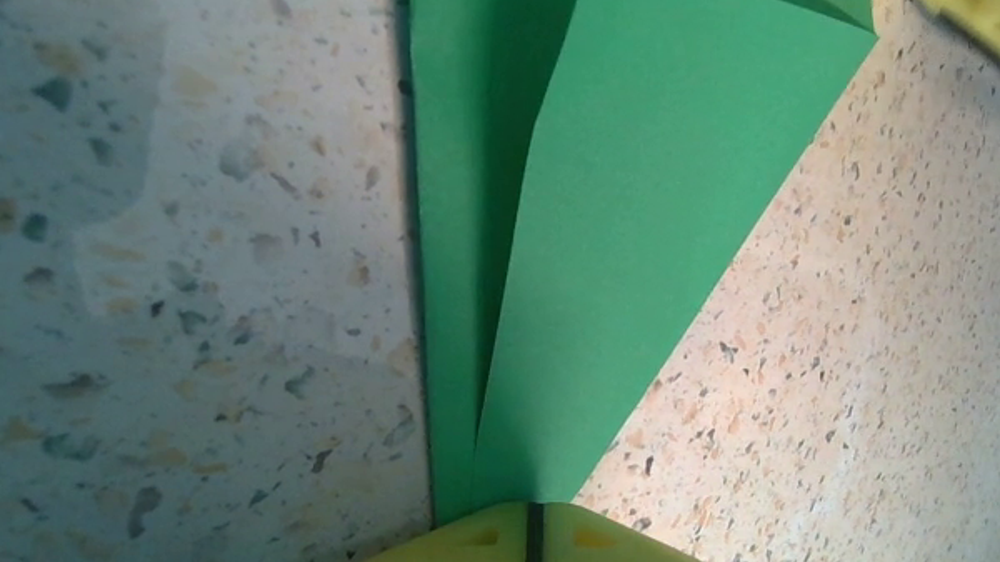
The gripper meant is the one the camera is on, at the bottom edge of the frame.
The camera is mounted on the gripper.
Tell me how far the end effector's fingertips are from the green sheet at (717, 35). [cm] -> 7.7
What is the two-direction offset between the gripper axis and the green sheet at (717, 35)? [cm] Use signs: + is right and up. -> 2.6, 6.5
